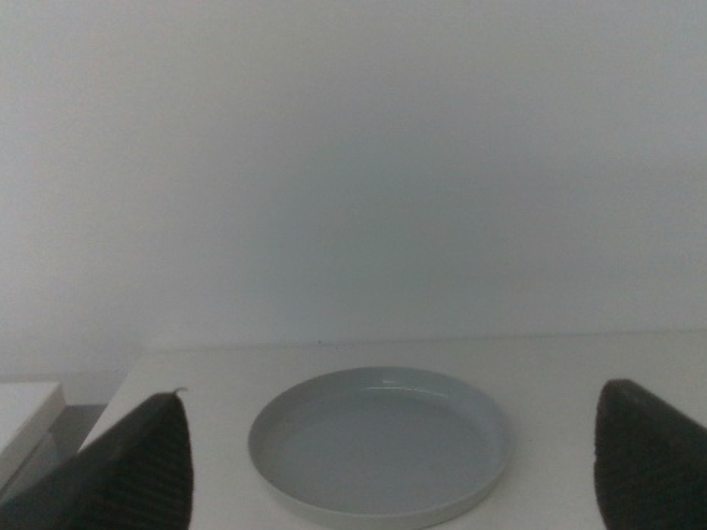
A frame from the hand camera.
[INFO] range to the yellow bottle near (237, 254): Not in view.
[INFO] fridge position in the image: Not in frame.
